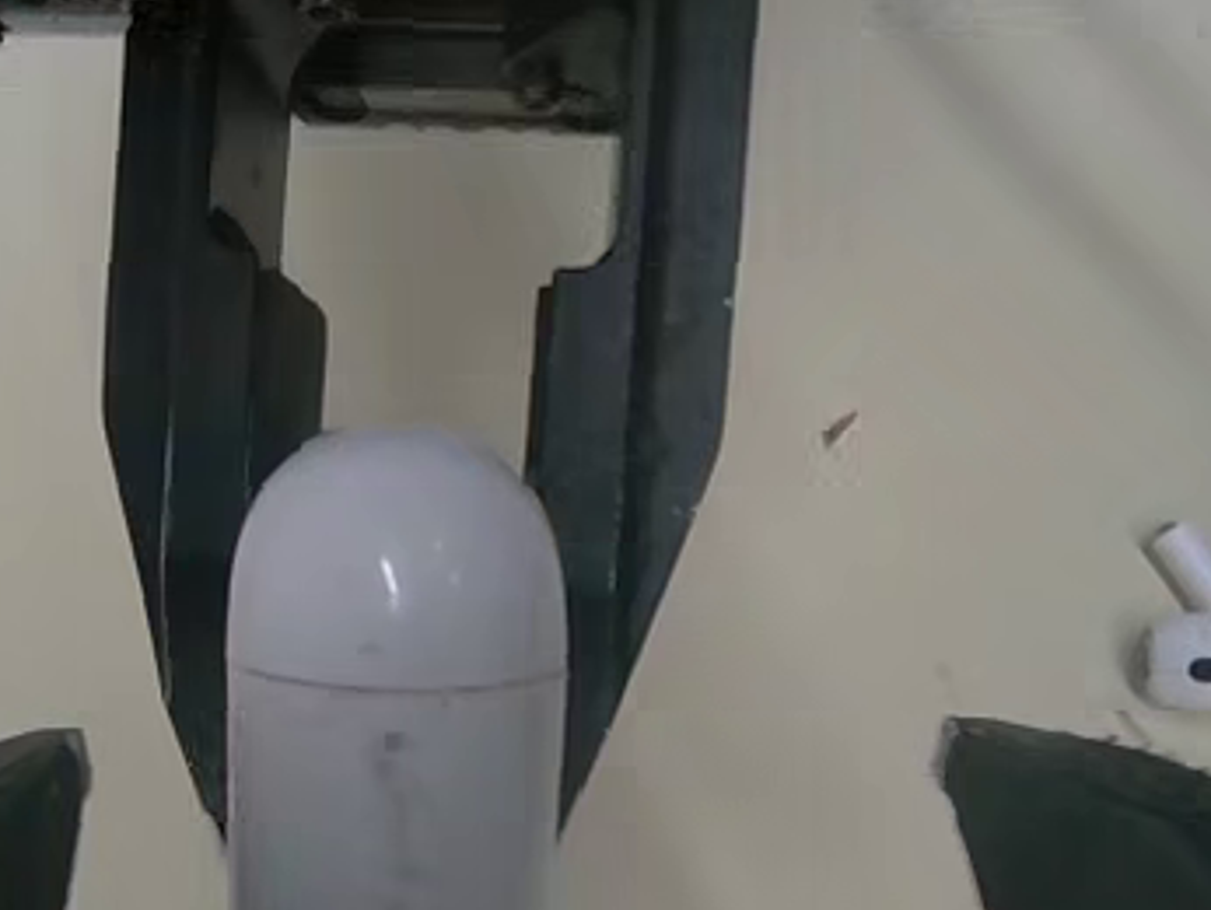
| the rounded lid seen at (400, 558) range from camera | 8.5 centimetres |
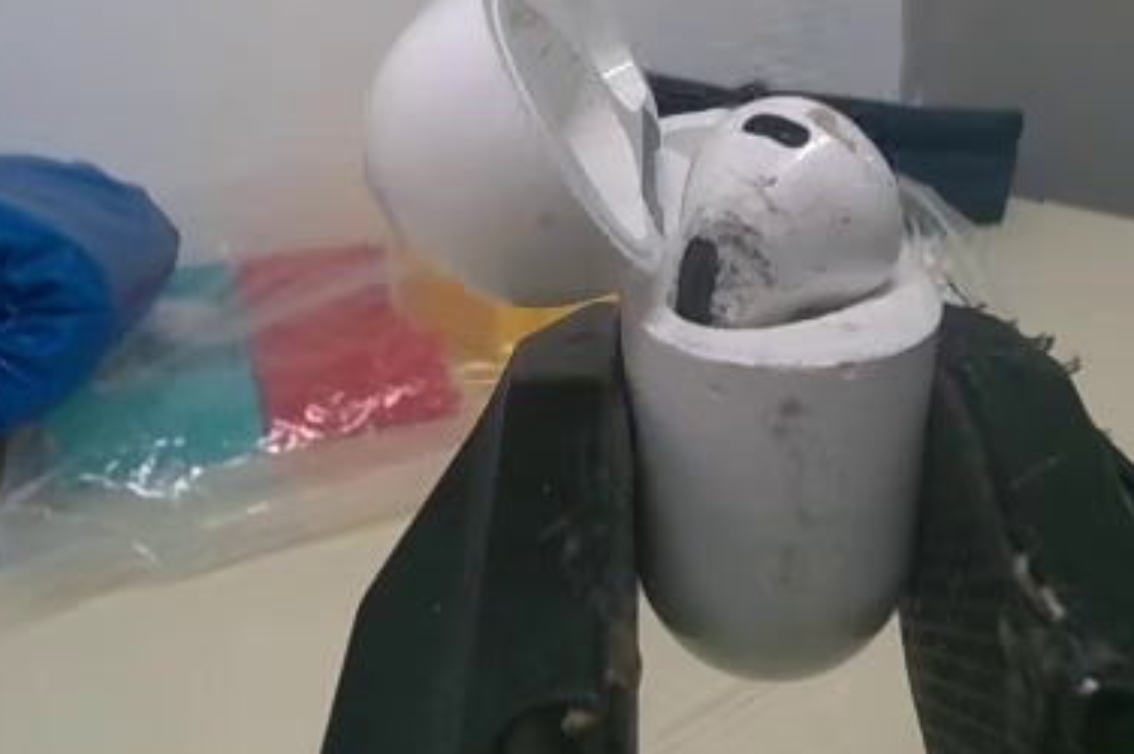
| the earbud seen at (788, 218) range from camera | 7.3 centimetres |
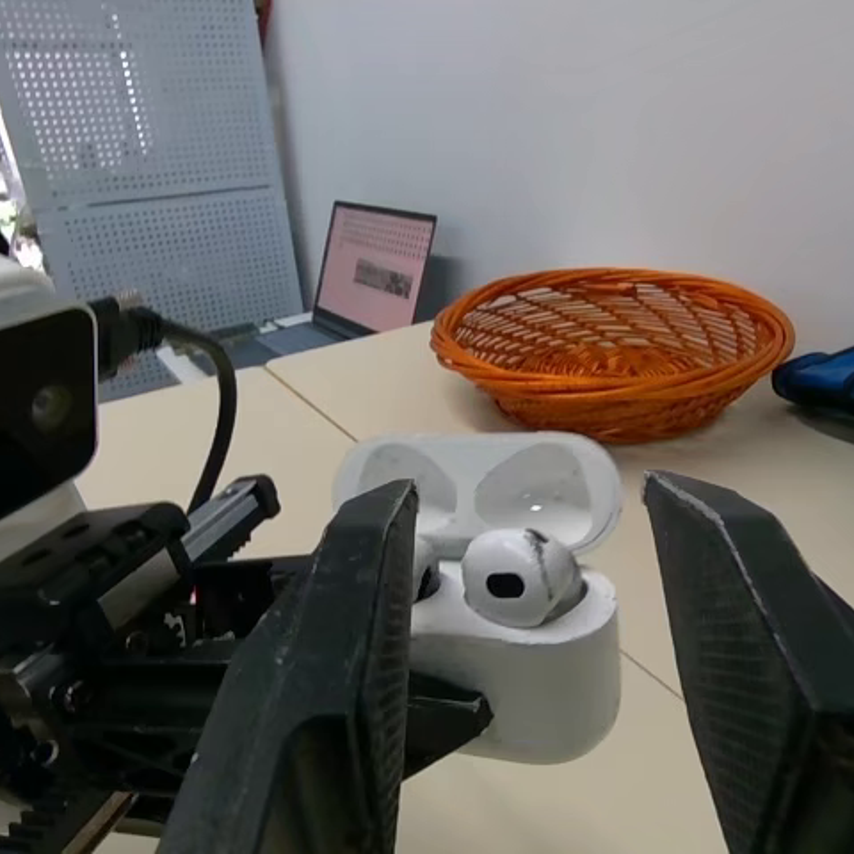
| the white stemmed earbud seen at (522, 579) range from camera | 10.8 centimetres |
